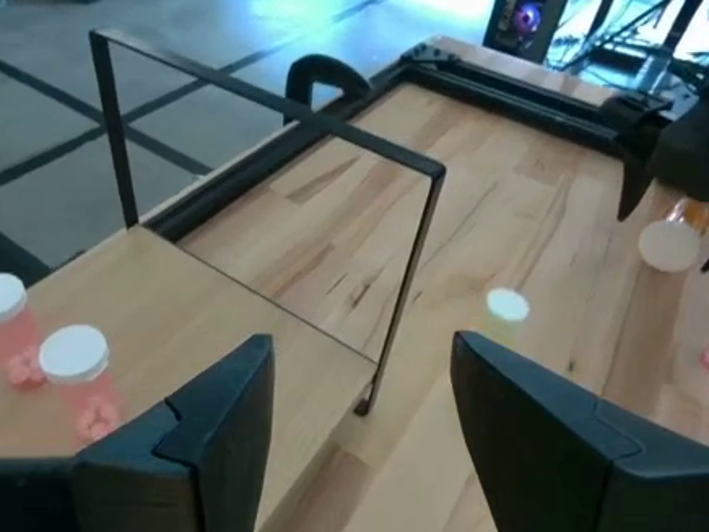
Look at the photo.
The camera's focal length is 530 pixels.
(1) Let me know the depth of point column 444, row 4. I need it in feet. No need to be exact.
Solution: 11
(2) Let me know the depth of point column 487, row 72. I need it in feet. No need to be exact.
Solution: 2
(3) Let me know the depth of point column 664, row 54. I need it in feet. No need to be exact.
Solution: 8
(4) Let me know the depth of point column 356, row 428. I need it in feet. No need to be exact.
Solution: 1
(5) Let me know the depth of point column 176, row 174. I need it in feet. No need to be exact.
Solution: 6
(6) Let me know the depth of point column 402, row 25. I need it in feet. No need to be exact.
Solution: 10
